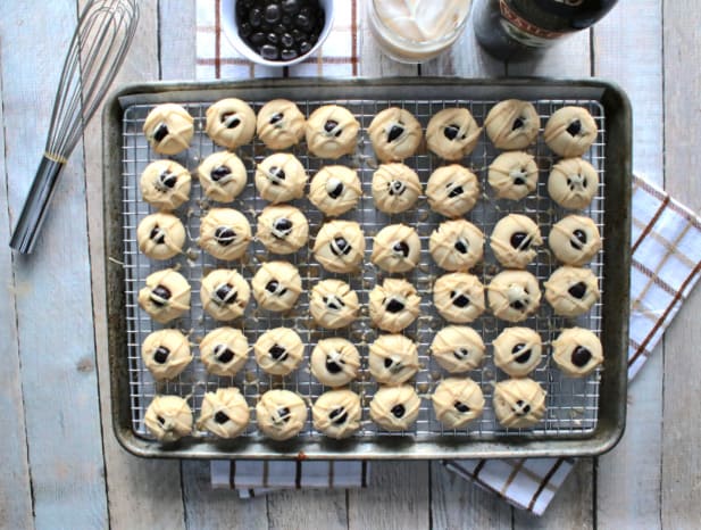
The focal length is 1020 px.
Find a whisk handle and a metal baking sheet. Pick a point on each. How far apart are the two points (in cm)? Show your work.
Whisk handle: at (36, 204), depth ≈ 92.8 cm
Metal baking sheet: at (365, 102), depth ≈ 89.8 cm
Difference in the image plane ≈ 31.1 cm
Depth difference = 92.8 − 89.8 = 3.0 cm
Distance = √(difference in the image plane² + depth difference²) = √(31.1² + 3.0²) = 31.2 cm
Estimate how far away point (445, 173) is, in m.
0.876
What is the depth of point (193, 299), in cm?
91.0
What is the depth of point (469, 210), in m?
0.898
